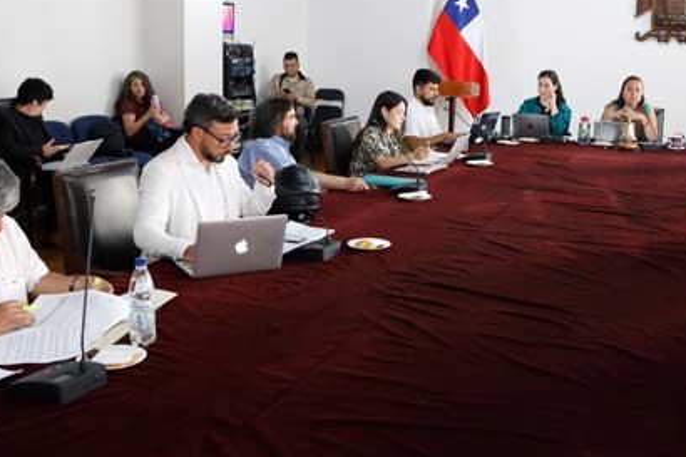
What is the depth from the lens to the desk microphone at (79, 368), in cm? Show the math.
Edges: (93, 191), (14, 392)
Real size across the view: about 39.5 cm
Size in the image = sqrt((93 - 14)^2 + (392 - 191)^2) = 216 px
Focal length: about 960 px
Distance = focal length * real size / size in the image = 960 * 39.5 / 216 = 175.6 cm
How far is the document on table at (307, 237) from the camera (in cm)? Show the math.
Edges: (284, 231), (334, 231)
Real size across the view: about 15.7 cm
Size in the image = 334 - 284 = 50 px
Distance = focal length * real size / size in the image = 960 * 15.7 / 50 = 301.4 cm
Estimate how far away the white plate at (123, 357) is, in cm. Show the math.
Edges: (92, 359), (147, 351)
Real size across the view: about 11.5 cm
Size in the image = sqrt((147 - 92)^2 + (359 - 351)^2) = 56 px
Distance = focal length * real size / size in the image = 960 * 11.5 / 56 = 197.1 cm
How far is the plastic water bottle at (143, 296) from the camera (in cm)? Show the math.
Edges: (139, 256), (144, 348)
Real size across the view: about 19.7 cm
Size in the image = sqrt((144 - 139)^2 + (348 - 256)^2) = 92 px
Distance = focal length * real size / size in the image = 960 * 19.7 / 92 = 205.6 cm
